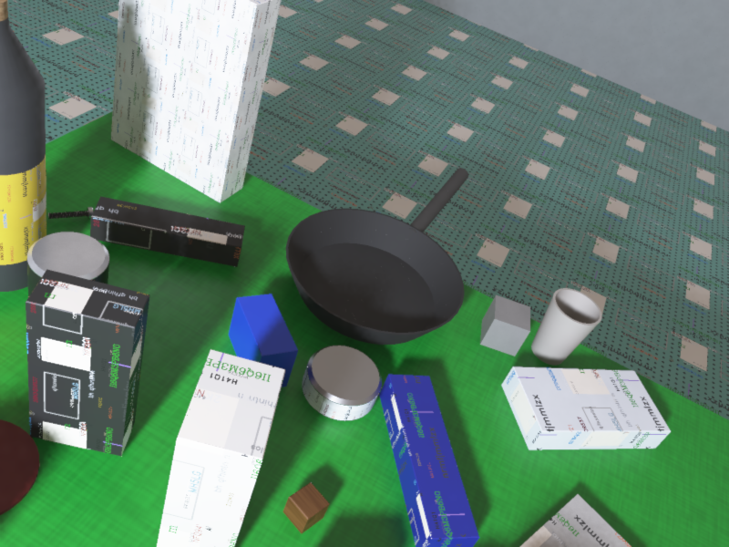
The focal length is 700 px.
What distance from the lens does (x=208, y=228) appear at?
890mm

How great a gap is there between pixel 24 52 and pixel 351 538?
1.774ft

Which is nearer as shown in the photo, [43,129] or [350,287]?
[43,129]

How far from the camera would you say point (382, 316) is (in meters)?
0.903

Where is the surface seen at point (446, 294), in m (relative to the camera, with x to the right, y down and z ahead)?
(0.109, 0.028, 0.945)

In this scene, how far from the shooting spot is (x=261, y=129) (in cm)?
247.0

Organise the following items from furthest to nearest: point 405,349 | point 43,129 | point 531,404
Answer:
point 405,349
point 531,404
point 43,129

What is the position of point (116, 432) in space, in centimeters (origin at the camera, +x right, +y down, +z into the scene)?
(-22.5, 14.4, 63.9)

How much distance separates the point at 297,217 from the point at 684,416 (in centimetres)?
59.2

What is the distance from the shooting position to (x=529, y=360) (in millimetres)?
927

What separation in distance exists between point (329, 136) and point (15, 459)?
205.5cm

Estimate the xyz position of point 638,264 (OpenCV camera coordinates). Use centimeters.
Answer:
(97.1, -3.1, 249.9)

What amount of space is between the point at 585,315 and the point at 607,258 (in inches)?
65.11

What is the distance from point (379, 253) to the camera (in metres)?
1.000

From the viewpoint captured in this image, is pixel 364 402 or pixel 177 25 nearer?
pixel 364 402

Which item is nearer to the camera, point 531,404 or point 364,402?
point 364,402

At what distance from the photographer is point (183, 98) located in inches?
36.58

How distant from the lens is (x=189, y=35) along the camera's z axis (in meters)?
0.875

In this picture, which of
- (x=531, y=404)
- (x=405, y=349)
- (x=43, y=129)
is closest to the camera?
(x=43, y=129)

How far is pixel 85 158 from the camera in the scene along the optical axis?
38.64 inches

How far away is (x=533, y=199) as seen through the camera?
2.640 meters

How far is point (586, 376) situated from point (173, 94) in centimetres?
64.6

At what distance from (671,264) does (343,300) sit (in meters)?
2.015
